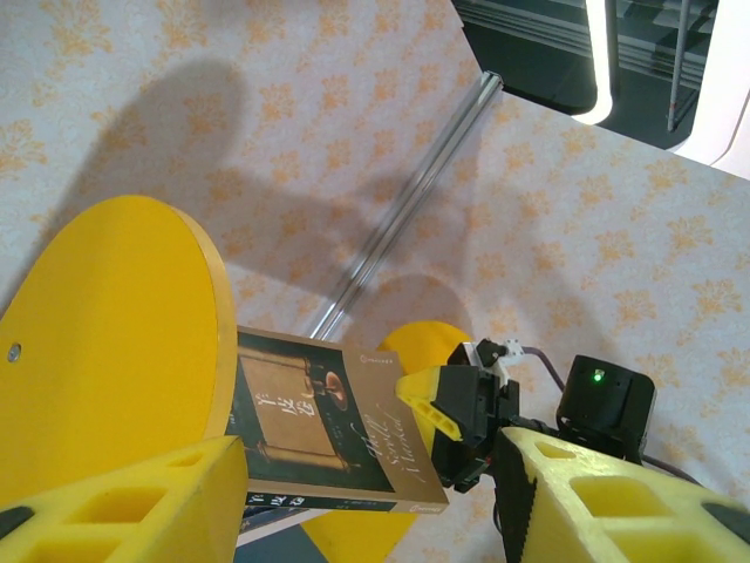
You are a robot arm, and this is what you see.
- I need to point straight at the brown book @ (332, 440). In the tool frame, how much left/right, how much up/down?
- left: 3.0 cm, down: 17.0 cm
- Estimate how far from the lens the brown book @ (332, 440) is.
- 32.6 cm
